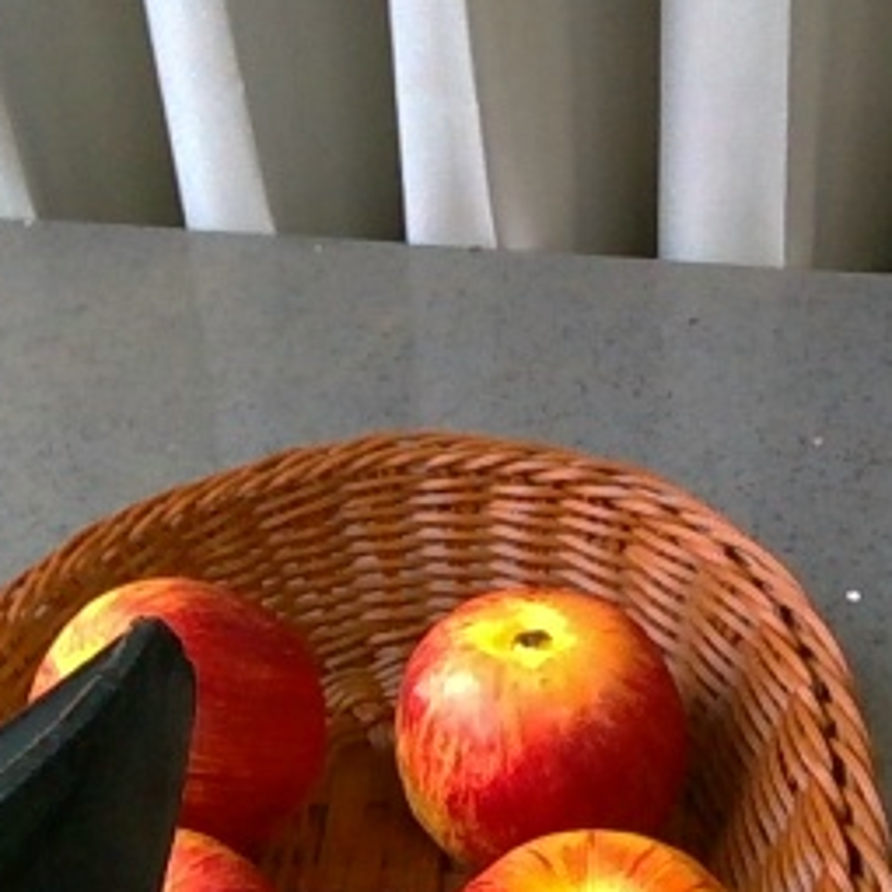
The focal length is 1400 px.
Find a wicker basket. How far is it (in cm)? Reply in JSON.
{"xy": [365, 533], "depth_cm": 42.7}
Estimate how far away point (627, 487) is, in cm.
40.6
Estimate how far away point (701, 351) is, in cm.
61.6
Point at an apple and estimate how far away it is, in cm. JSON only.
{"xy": [536, 715], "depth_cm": 32.3}
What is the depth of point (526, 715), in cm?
32.3
